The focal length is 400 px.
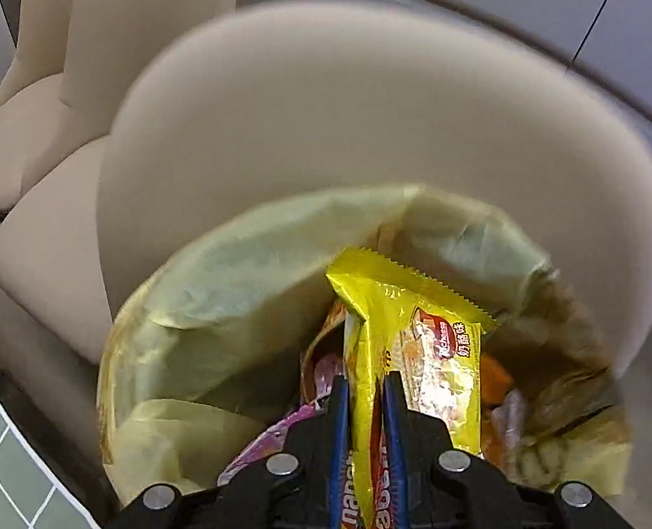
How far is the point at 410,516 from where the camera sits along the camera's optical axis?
6.0cm

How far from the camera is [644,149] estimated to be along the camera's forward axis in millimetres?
161

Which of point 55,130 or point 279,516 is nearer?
point 279,516

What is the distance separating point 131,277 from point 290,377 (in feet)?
0.410

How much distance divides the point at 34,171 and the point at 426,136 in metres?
0.857

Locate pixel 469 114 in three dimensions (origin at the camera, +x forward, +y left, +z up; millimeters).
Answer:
(173, -68, 74)

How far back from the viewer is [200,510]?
6.8cm

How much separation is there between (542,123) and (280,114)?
0.422 feet

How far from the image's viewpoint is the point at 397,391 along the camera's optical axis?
10.0 centimetres

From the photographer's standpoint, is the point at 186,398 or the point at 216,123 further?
the point at 216,123

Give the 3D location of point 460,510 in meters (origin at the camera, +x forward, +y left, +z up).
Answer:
(0.061, -0.025, -0.046)

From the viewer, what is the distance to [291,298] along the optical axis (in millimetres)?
167

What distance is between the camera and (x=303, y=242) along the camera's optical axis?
0.551ft

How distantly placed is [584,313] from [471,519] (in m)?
0.160

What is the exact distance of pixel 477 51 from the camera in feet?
0.538

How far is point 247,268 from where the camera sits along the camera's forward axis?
0.517ft

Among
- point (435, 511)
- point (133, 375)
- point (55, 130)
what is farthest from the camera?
point (55, 130)
